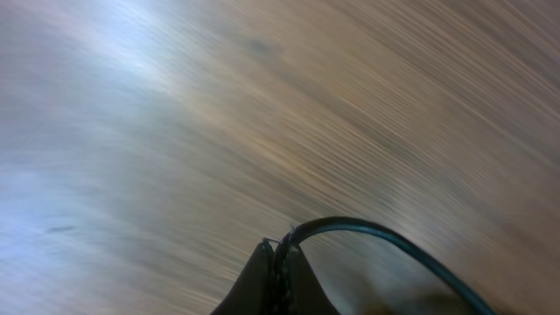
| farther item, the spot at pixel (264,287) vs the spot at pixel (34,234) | spot at pixel (34,234) |
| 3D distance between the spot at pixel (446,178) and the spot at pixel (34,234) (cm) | 25.0 |
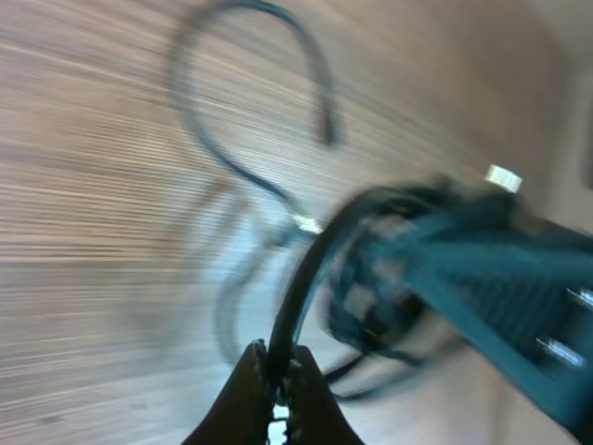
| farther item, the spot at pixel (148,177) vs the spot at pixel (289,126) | spot at pixel (289,126) |
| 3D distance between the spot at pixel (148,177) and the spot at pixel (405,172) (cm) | 27.1 |
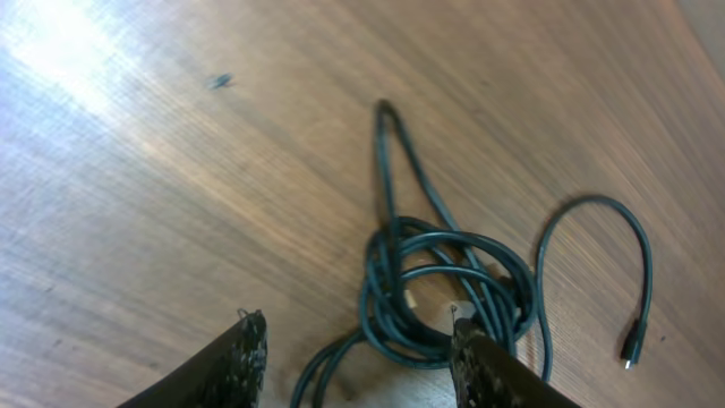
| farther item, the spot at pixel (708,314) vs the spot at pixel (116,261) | spot at pixel (708,314) |
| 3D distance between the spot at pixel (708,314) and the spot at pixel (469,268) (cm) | 31.9 |
